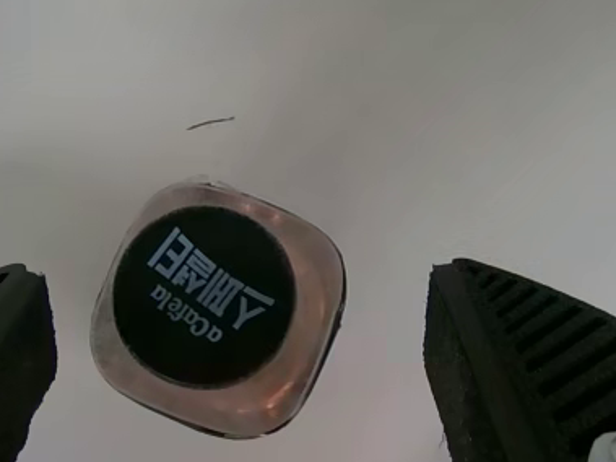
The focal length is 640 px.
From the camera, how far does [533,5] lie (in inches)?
12.98

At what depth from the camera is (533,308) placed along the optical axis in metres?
0.103

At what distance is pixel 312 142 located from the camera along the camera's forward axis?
0.310 meters

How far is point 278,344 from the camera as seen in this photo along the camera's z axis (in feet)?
0.429

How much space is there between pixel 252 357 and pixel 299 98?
205 millimetres

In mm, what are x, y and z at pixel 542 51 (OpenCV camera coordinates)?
(119, -92, 326)

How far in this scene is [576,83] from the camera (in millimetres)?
325

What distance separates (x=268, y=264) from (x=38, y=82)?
0.226 m

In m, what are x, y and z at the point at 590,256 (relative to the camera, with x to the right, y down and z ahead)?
(0.137, 0.012, 0.312)

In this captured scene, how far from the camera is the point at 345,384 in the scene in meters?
0.293

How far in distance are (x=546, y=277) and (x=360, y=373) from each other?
0.101m

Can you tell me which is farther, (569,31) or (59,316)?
(569,31)

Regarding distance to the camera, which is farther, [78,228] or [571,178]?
[571,178]

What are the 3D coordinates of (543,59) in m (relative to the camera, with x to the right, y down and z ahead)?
(0.120, -0.087, 0.325)

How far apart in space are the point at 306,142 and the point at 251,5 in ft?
0.251

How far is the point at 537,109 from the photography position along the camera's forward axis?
0.321 metres

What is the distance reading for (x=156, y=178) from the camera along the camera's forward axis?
30.2 centimetres

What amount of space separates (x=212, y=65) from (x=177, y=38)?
2.3 cm

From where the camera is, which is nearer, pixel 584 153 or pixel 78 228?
pixel 78 228

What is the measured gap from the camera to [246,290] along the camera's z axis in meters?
0.131

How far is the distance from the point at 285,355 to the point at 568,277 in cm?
21.5
